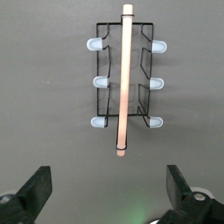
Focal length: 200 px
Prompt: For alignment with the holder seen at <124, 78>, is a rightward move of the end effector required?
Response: yes

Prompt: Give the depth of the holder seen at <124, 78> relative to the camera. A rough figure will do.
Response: 320 mm

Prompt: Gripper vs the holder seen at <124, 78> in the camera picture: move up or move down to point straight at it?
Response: up

